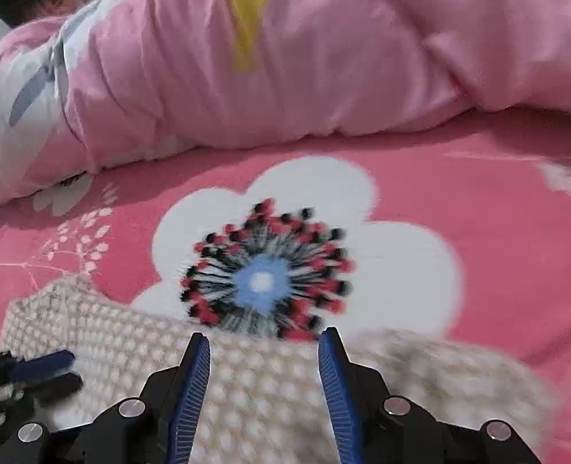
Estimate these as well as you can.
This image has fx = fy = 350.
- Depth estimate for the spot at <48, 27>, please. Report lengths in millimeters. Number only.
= 356
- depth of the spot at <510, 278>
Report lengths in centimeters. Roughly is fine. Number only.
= 18
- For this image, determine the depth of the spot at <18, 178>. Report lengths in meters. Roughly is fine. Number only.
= 0.39
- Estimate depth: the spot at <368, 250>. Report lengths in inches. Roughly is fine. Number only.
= 9
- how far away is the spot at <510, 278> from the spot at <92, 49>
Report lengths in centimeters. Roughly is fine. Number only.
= 40
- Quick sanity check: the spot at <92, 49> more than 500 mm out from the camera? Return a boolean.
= false
